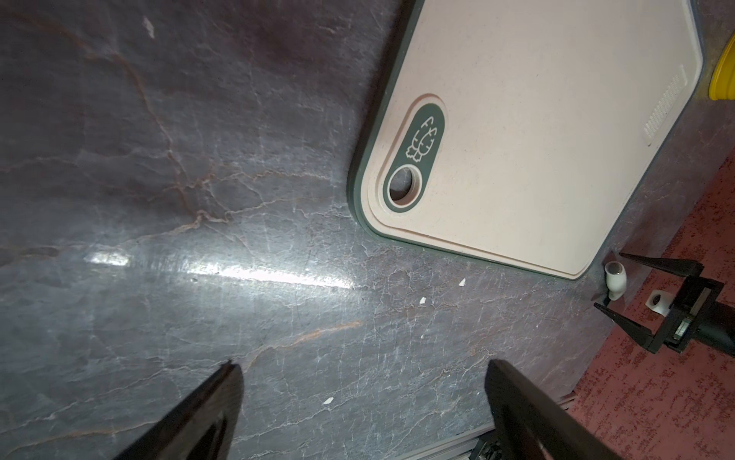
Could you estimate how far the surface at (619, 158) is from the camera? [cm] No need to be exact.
Measured from the camera, the surface at (619, 158) is 29 cm away.
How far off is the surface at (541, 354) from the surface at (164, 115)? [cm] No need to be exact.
Straight-line distance, the surface at (164, 115) to the surface at (541, 354): 56 cm.
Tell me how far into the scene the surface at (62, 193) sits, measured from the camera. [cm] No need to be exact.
The camera is separated from the surface at (62, 193) by 10 cm.
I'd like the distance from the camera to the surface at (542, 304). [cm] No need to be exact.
In camera coordinates, the surface at (542, 304) has a depth of 36 cm.
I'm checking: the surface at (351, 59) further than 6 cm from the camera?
yep
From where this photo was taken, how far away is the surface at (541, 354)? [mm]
The distance between the lens and the surface at (541, 354) is 433 mm.
